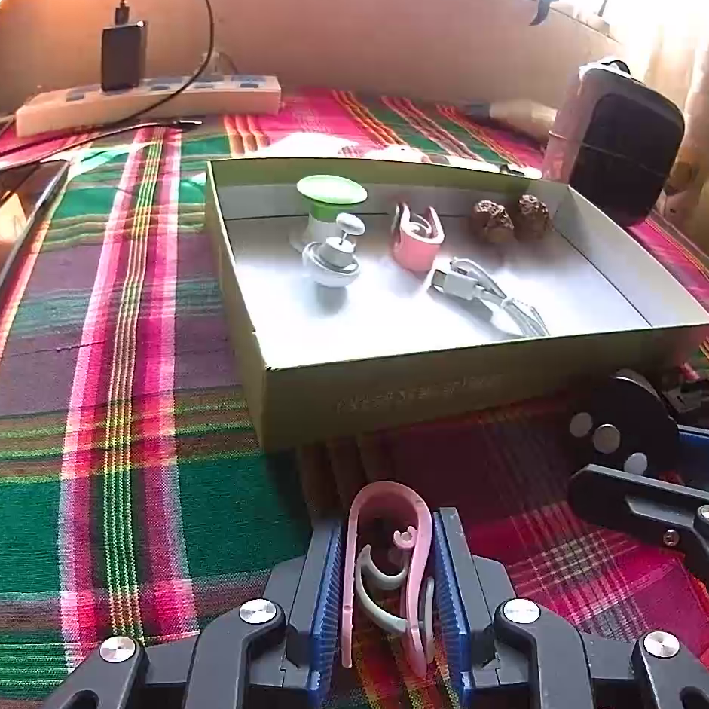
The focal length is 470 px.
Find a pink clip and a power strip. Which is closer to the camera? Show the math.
Pink clip: pixel (417, 237), depth ≈ 20.9 cm
Power strip: pixel (229, 94), depth ≈ 32.4 cm
Comparison: 20.9 < 32.4
Closer to the camera: pink clip
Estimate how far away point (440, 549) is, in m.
0.100
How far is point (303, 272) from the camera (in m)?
0.199
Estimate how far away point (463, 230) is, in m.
0.261
